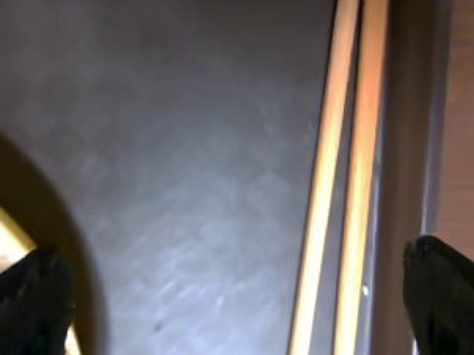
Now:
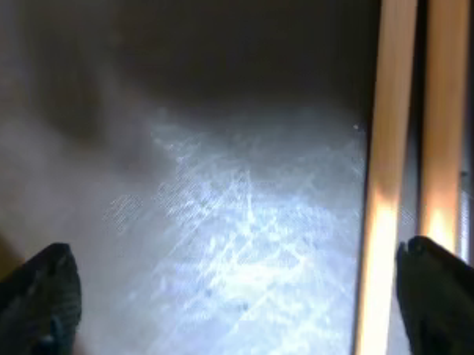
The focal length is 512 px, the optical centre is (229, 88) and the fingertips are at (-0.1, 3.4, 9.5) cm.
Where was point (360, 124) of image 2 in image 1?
[312, 122]
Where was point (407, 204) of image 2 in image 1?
[338, 184]
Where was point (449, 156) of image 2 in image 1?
[368, 152]
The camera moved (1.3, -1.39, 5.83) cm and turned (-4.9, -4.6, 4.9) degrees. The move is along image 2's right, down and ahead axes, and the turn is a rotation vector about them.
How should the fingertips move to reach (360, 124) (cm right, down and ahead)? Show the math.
Same point in image 1: (312, 122)
Lens distortion: small
Without the rotation = (312, 122) rotated by (4.9, 4.6, -4.9) degrees = (355, 69)
Shift in y = 69 - 124 = -55 px
Pixels from centre = 69 - 88 = -19 px
Depth = (focal length * move down - pixels from centre * move ahead) / shift = (512 * (-1.39) - (-19) * 5.83) / (-55) = (-711.68 - (-110.77)) / (-55) = -600.91 / (-55) = 10.9 cm
Right of the camera = (x - centre x) * depth / focal length = (360 - 229) * 10.9 / 512 = 2.8 cm
Down from the camera = (y - centre y) * depth / focal length = (124 - 88) * 10.9 / 512 = 0.8 cm
Offset = (right, down, depth) - fingertips = (2.8, 0.8, 10.9) - (-0.1, 3.4, 9.5) = (2.9, -2.6, 1.4) cm
Would closing now pinch that exact spot? no
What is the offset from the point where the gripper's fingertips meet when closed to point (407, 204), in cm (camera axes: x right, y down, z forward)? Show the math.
Same point in image 1: (338, 184)
Lens distortion: small
Without the rotation = (338, 184) rotated by (4.9, 4.6, -4.9) degrees = (386, 129)
Shift in y = 129 - 204 = -75 px
Pixels from centre = 129 - 88 = 41 px
Depth = (focal length * move down - pixels from centre * move ahead) / shift = (512 * (-1.39) - 41 * 5.83) / (-75) = (-711.68 - 239.03) / (-75) = -950.71 / (-75) = 12.7 cm
Right of the camera = (x - centre x) * depth / focal length = (407 - 229) * 12.7 / 512 = 4.4 cm
Down from the camera = (y - centre y) * depth / focal length = (204 - 88) * 12.7 / 512 = 2.9 cm
Offset = (right, down, depth) - fingertips = (4.4, 2.9, 12.7) - (-0.1, 3.4, 9.5) = (4.5, -0.5, 3.2) cm
Would closing now pinch that exact spot? no
